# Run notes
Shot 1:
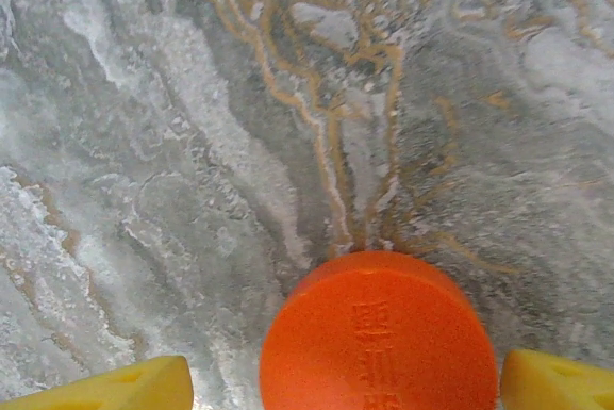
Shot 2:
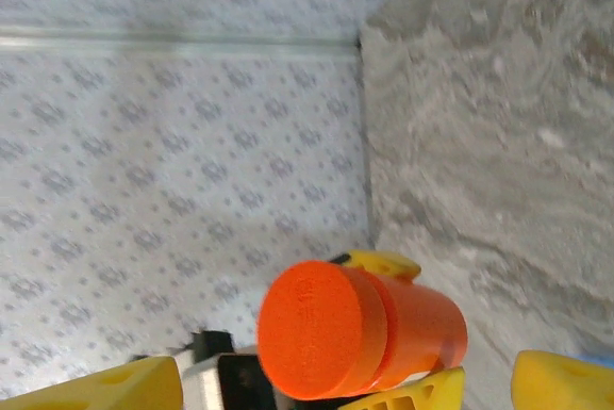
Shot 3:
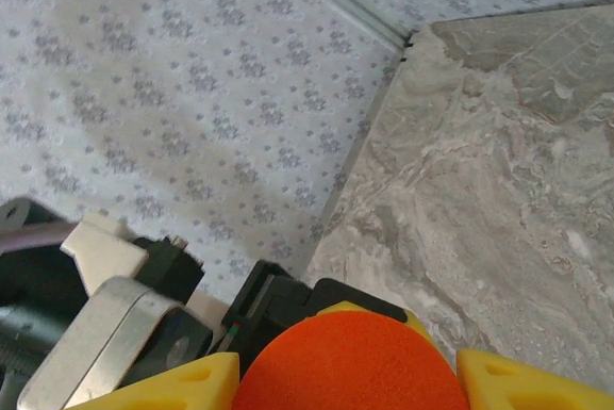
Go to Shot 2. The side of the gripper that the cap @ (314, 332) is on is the left.
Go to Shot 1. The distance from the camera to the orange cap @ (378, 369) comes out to 0.083 m.
